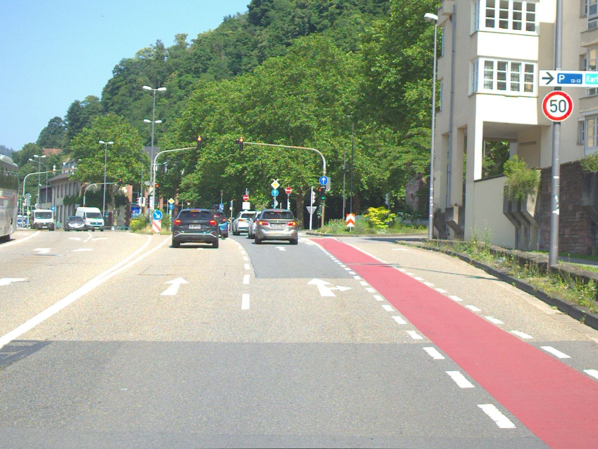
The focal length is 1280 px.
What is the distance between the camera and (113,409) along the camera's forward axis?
380 inches

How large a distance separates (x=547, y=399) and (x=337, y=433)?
2.30 m

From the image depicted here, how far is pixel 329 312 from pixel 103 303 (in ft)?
12.1

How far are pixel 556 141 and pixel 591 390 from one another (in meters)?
47.3

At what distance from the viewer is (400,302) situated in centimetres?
2021

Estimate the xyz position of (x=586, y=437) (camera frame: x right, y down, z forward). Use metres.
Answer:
(1.91, 1.41, 8.53)

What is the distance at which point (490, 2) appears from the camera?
56059mm

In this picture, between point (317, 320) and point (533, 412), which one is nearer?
point (533, 412)

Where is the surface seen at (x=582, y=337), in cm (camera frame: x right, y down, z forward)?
(329, 130, 1488)

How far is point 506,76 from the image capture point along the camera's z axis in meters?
55.7

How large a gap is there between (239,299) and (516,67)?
37.6 m

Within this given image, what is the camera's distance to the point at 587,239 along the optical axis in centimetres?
4085

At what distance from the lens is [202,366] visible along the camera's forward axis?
12229 mm

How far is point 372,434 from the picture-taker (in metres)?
8.67

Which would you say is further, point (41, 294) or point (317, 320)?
point (41, 294)

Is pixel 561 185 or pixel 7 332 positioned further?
pixel 561 185

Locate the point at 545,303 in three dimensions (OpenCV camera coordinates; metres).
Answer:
(3.87, 1.23, 20.11)

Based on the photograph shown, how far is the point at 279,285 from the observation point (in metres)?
23.9

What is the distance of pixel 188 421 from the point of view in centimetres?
907

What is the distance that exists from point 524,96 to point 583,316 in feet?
128

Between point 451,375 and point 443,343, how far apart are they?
2.60 metres

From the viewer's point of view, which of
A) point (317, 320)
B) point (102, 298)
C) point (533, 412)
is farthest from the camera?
point (102, 298)

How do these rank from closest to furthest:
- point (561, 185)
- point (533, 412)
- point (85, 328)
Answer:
1. point (533, 412)
2. point (85, 328)
3. point (561, 185)
